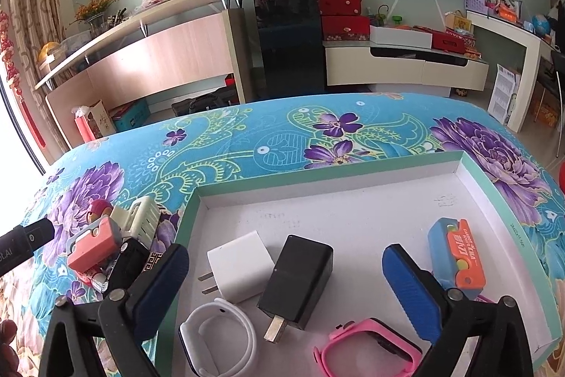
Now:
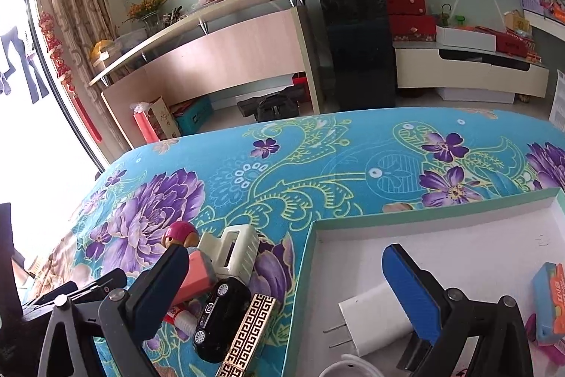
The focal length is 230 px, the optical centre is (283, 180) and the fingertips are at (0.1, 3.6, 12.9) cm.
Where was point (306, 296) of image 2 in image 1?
[187, 251]
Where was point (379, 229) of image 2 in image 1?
[252, 193]
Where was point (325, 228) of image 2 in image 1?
[206, 195]
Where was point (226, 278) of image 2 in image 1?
[127, 239]
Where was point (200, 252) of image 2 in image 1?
[109, 218]
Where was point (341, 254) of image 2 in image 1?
[223, 217]
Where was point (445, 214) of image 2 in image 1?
[317, 176]
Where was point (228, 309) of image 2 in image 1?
[129, 265]
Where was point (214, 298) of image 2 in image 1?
[117, 256]
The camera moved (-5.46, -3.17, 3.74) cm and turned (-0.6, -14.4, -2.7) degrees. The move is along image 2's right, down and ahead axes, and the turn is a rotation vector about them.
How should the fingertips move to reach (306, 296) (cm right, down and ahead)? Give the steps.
In image 1: (187, 251)
Lens distortion: too large to triangulate
Depth by eye ≈ 15.3 cm
Right of the camera ≈ 1.7 cm
Down from the camera ≈ 8.6 cm
From the fingertips = (right, down, depth) - fingertips = (1.7, 8.6, 15.3) - (0.1, 3.6, 12.9) = (1.6, 5.0, 2.4) cm
Between the fingers? no
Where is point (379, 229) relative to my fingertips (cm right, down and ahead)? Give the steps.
In image 1: (252, 193)
Lens distortion: too large to triangulate
Depth by eye ≈ 17.8 cm
Right of the camera ≈ 8.0 cm
Down from the camera ≈ 4.2 cm
From the fingertips = (right, down, depth) - fingertips = (8.0, 4.2, 17.8) - (0.1, 3.6, 12.9) = (7.9, 0.6, 4.9) cm
Between the fingers? no
